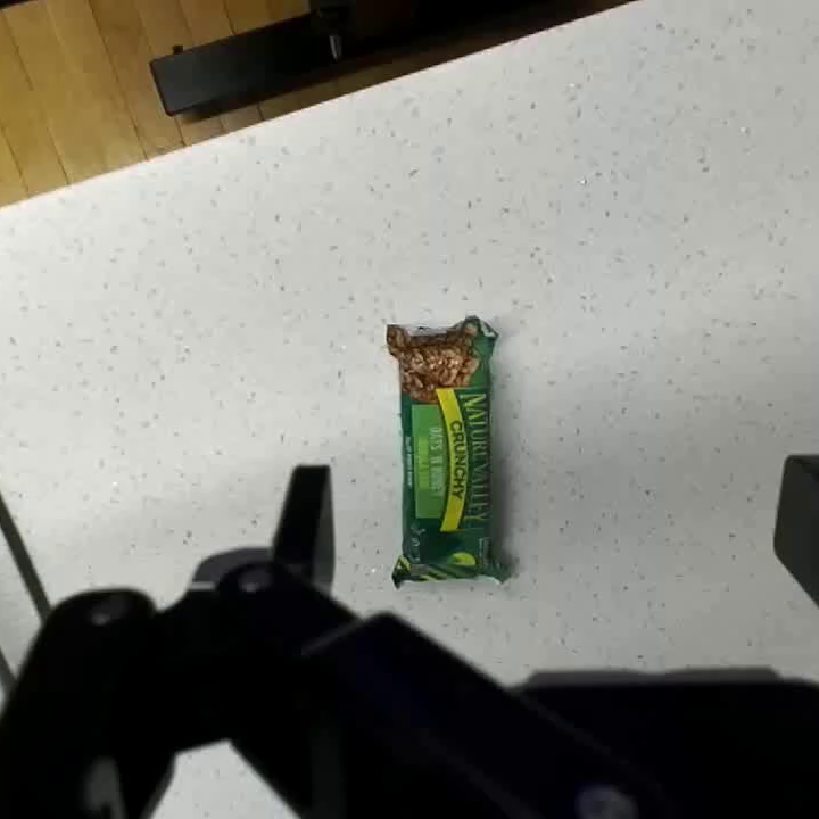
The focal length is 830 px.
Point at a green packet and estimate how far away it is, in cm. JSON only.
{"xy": [445, 356], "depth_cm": 36.3}
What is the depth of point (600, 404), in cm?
39.5
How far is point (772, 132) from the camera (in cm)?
37.7
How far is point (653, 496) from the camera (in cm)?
40.5
